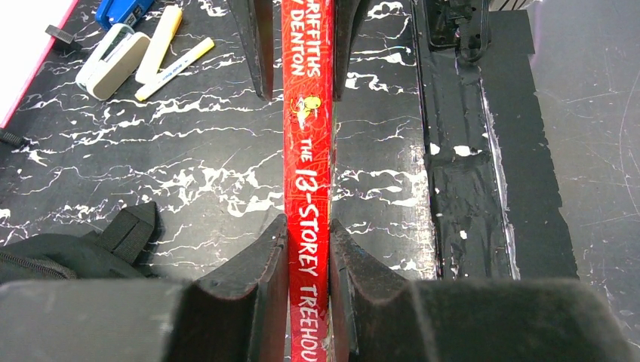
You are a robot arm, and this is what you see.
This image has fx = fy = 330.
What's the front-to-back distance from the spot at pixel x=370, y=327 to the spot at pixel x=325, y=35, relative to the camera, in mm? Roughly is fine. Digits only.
57
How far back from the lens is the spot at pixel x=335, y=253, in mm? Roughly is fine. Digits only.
96
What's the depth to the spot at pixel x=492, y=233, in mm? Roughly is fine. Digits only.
316
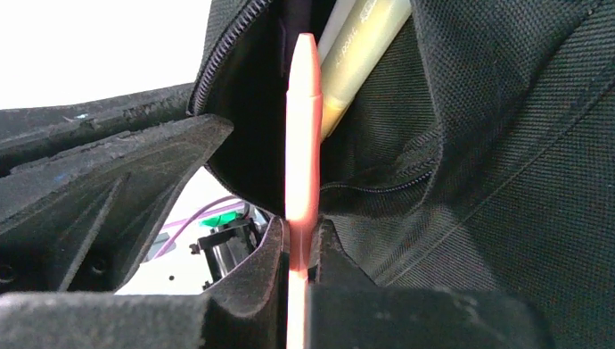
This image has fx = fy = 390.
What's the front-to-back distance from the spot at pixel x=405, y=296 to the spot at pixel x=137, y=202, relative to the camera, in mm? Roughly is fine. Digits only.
103
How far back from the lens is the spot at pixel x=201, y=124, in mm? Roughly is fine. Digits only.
122
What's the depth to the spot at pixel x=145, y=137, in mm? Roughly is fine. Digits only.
118
